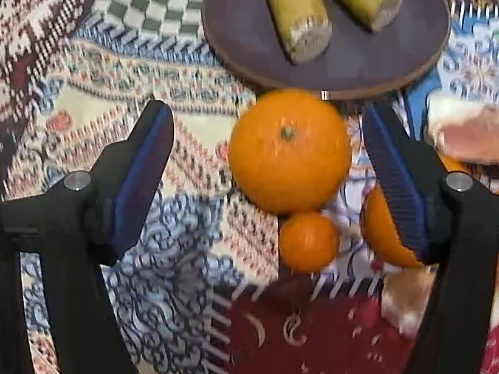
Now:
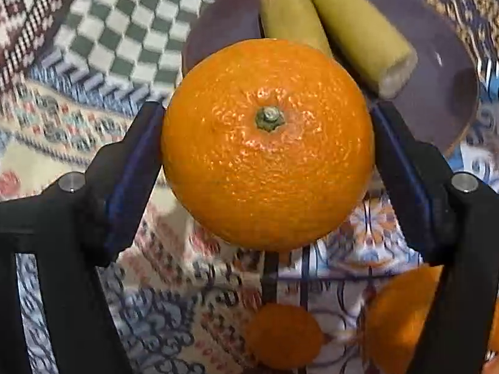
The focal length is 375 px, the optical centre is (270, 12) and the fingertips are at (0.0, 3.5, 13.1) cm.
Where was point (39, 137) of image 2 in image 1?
[87, 82]
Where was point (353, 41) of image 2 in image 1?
out of view
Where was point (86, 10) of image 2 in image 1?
out of view
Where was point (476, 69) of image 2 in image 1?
[450, 11]
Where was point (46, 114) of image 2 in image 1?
[92, 63]
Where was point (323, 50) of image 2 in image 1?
[316, 2]
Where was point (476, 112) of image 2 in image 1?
[450, 44]
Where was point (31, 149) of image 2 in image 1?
[80, 92]
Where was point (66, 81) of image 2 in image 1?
[107, 37]
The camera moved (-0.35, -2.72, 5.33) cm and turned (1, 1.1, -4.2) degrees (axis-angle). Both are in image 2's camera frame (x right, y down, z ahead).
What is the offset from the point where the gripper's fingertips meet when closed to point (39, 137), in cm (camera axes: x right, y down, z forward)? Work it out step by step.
Same point in image 1: (87, 82)
Lens distortion: too large to triangulate
Depth by eye ≈ 16.6 cm
Right of the camera ≈ -12.4 cm
Down from the camera ≈ 6.8 cm
Offset = (right, down, depth) − fingertips = (-12.4, 6.8, 16.6) − (0.0, 3.5, 13.1) = (-12.4, 3.3, 3.5) cm
Would closing now pinch that exact spot? no
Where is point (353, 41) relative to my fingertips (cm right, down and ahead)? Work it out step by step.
Same point in image 1: out of view, so can't triangulate
Depth by eye ≈ 23.4 cm
Right of the camera ≈ 5.3 cm
Down from the camera ≈ 1.9 cm
Offset = (right, down, depth) − fingertips = (5.3, 1.9, 23.4) − (0.0, 3.5, 13.1) = (5.3, -1.6, 10.3) cm
Would closing now pinch that exact spot? no
